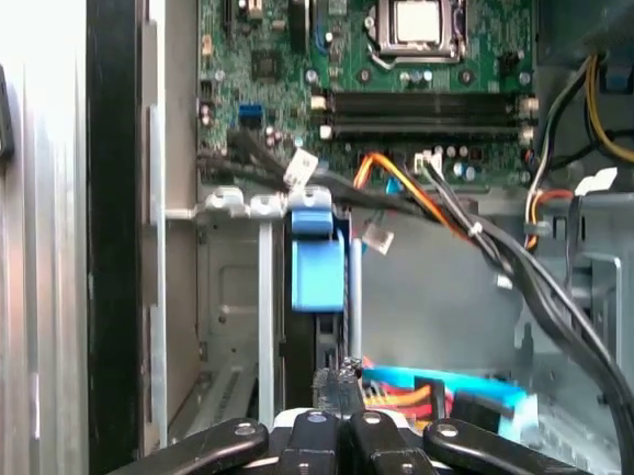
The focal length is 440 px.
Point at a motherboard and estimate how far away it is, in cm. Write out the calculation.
Pixel: (342, 53)
Endpoints: (201, 68), (532, 68)
Size in pixels = 532 - 201 = 331 px
Real size ≈ 24.5 cm
Depth = focal length * real size / size in pixels = 440 * 24.5 / 331 = 32.6 cm
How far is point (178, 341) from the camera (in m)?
0.267
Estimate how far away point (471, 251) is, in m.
0.339
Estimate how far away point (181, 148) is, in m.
0.278
